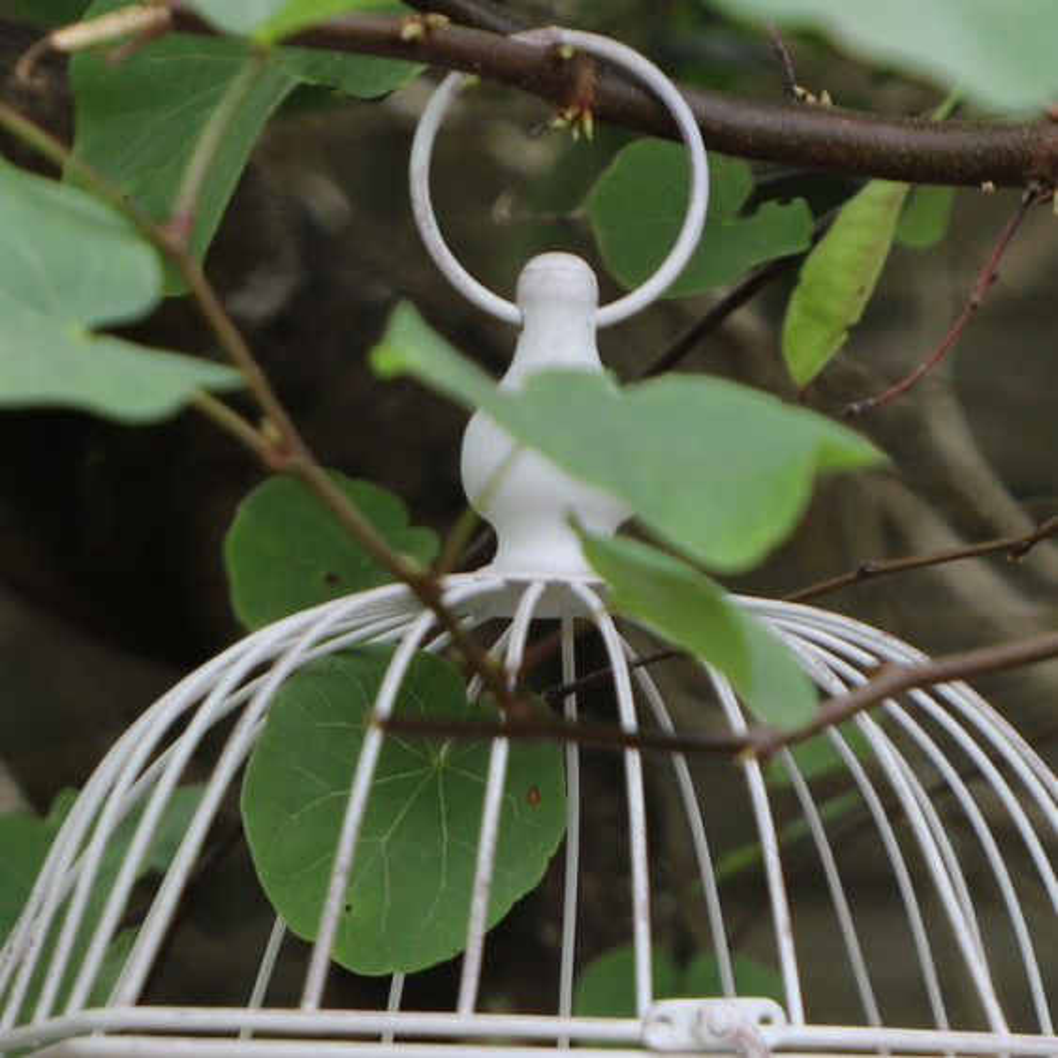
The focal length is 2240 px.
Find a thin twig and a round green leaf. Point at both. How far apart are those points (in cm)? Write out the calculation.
Thin twig: pixel (966, 309), depth ≈ 48.4 cm
Round green leaf: pixel (397, 814), depth ≈ 41.8 cm
Difference across the image ≈ 15.6 cm
Depth difference = 48.4 − 41.8 = 6.6 cm
Straight-line distance = √(difference across the image² + depth difference²) = √(15.6² + 6.6²) = 16.9 cm
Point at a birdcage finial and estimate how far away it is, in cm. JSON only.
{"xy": [523, 472], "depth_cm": 40.1}
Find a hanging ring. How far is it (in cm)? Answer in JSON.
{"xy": [688, 140], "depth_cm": 42.8}
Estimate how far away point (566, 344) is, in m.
0.414
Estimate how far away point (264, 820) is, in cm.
40.9
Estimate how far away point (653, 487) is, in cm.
29.0
